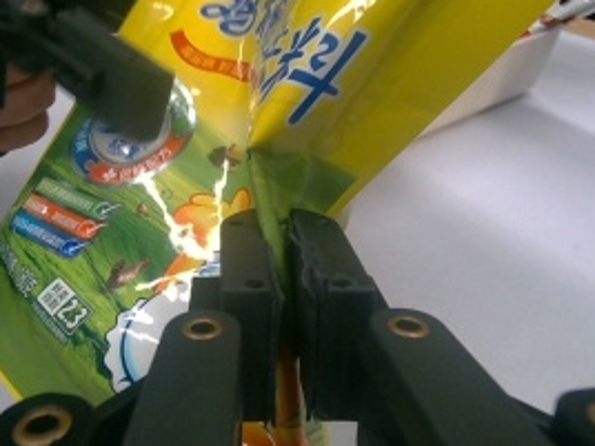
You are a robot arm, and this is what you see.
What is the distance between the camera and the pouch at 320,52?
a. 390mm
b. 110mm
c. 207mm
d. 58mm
b
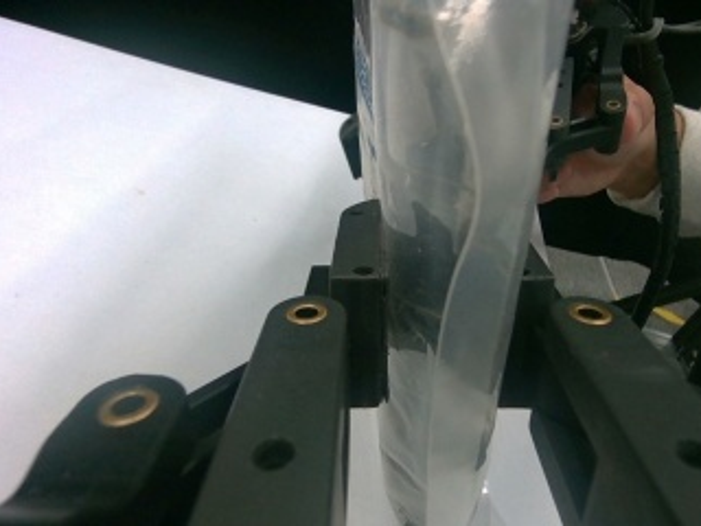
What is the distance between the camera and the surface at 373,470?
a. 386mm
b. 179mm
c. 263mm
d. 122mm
b
